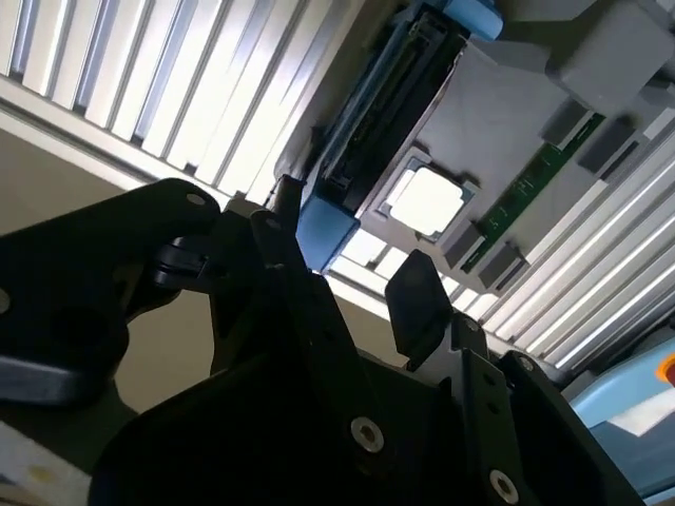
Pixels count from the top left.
Less than 0.19 m from the camera: is that where the spot at x=421, y=40 is?
A) No
B) Yes
Answer:
B
Which object lies further away from the lens, the spot at x=484, y=221 or the spot at x=82, y=233?
A) the spot at x=82, y=233
B) the spot at x=484, y=221
Answer:
B
How far off is the spot at x=107, y=77 from whoever took this picture?
A) 0.13 m
B) 0.60 m
C) 0.28 m
D) 1.28 m
Answer:
C
Judging by depth only, is the spot at x=220, y=194 nearer to the viewer than the spot at x=413, y=291?
A) Yes
B) No
Answer:
B
Measure the straight-line distance from the spot at x=413, y=291 to the spot at x=107, y=77.
A) 0.47 m
B) 0.15 m
C) 0.85 m
D) 0.27 m
Answer:
D
